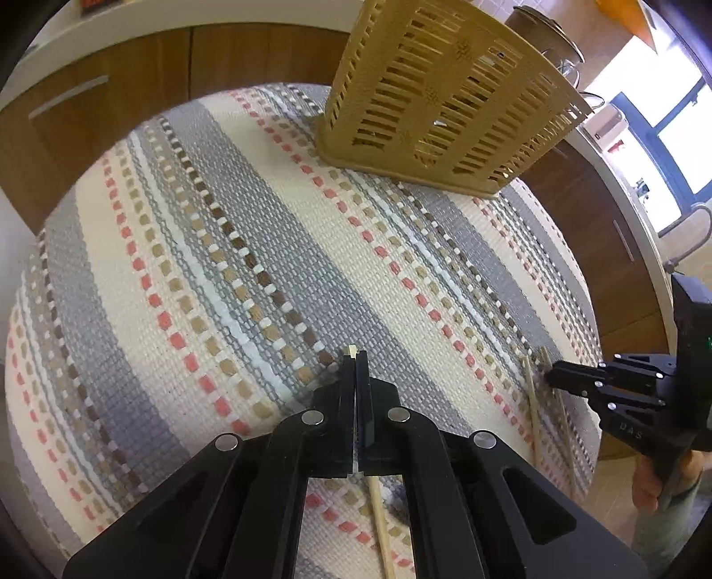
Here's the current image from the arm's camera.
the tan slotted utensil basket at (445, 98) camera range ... 13.0 cm.
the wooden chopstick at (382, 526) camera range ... 11.0 cm.
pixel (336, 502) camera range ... 11.0 cm.
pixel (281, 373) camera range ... 12.6 cm.
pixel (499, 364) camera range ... 17.2 cm.
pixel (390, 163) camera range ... 18.5 cm.
